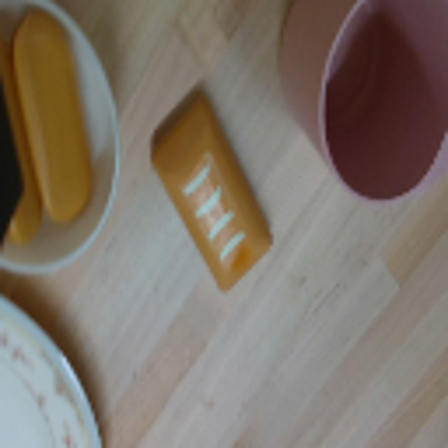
- Pick the farther one: the wooden table located at (351,334) or the small bowl located at (89,148). Use a full sentence.
- For the wooden table located at (351,334) versus the small bowl located at (89,148), the deeper object is the wooden table.
- Any idea how wide the orange pastry located at (211,215) is? A rough figure will do. Use a full sentence.
- The real width of the orange pastry located at (211,215) is roughly 5 centimetres.
- Estimate the camera's range to the pink mug located at (376,96). A rough figure will do. Use a full sentence.
- In this image, the depth of the pink mug located at (376,96) is roughly 31 centimetres.
- Need depth of the orange pastry located at (211,215) from the camera. A rough figure will do. Use a full sentence.
- The scene depth at the orange pastry located at (211,215) is 29 centimetres.
